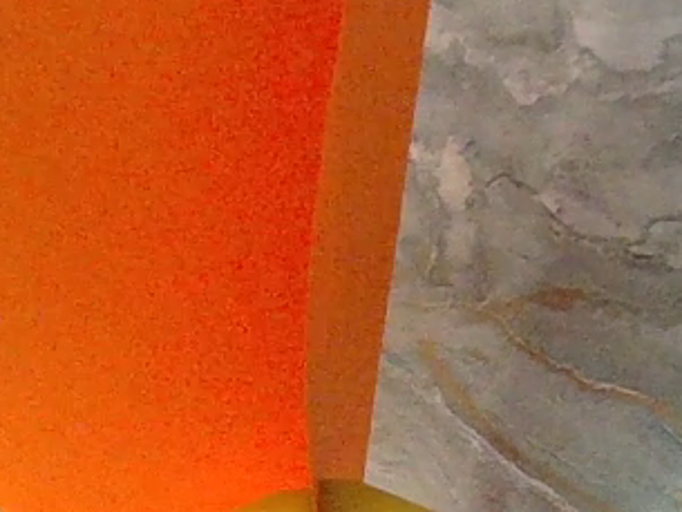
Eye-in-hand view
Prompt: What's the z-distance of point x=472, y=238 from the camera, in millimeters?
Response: That's 118 mm.

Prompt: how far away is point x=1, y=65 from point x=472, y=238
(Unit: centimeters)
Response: I get 6.4 cm.

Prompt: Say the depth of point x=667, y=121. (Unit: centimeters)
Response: About 9.4 cm from the camera.

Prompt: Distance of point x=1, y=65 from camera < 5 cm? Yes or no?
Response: no

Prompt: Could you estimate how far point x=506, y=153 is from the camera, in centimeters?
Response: Around 11.0 cm.

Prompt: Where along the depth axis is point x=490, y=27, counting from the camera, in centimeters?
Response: About 10.6 cm from the camera.

